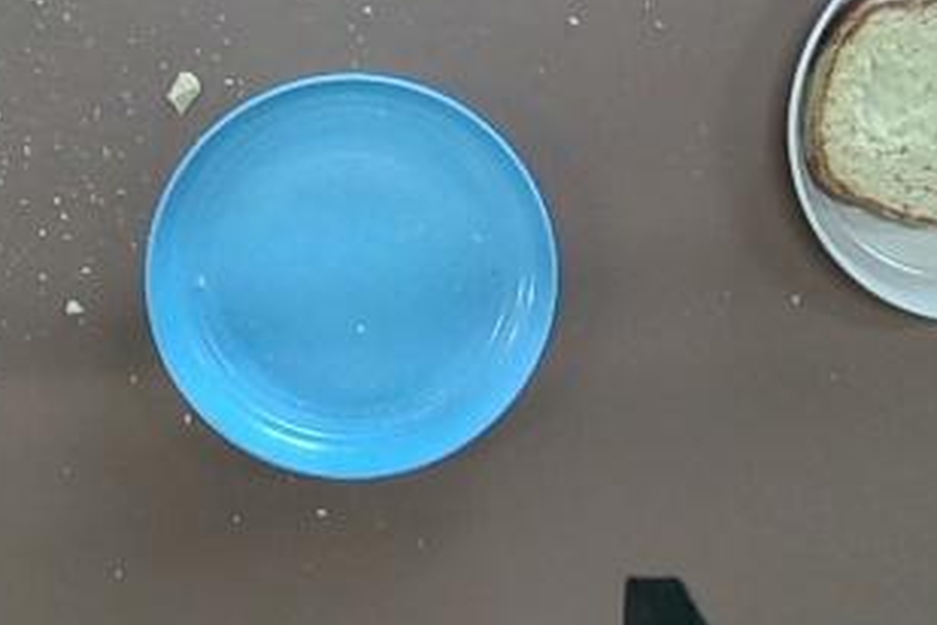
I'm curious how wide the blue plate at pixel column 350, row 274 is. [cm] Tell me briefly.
Width-wise, the blue plate at pixel column 350, row 274 comes in at 19.8 cm.

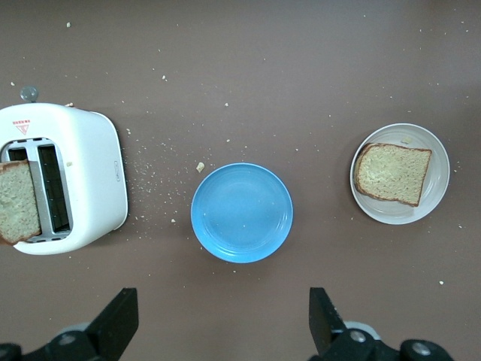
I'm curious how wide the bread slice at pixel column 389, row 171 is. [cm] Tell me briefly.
Width-wise, the bread slice at pixel column 389, row 171 comes in at 13.8 cm.

